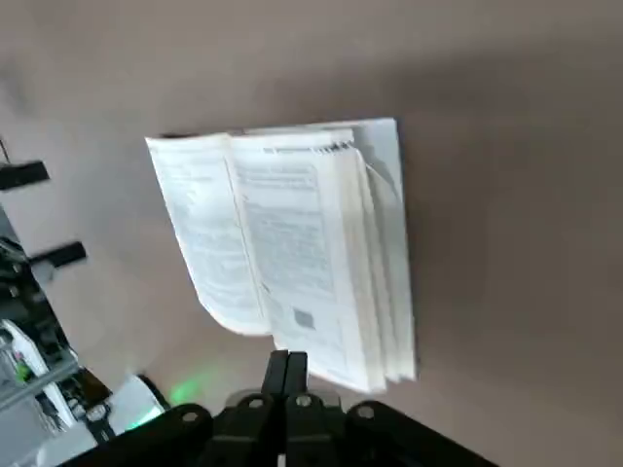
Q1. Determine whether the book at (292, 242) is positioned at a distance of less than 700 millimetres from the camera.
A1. yes

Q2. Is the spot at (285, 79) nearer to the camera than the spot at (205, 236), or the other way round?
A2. the spot at (285, 79)

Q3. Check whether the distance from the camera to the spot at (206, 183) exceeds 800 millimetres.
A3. no

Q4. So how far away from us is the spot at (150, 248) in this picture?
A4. 614 millimetres

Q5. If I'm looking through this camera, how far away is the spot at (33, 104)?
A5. 685 millimetres

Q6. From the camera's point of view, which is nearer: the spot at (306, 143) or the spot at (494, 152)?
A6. the spot at (494, 152)

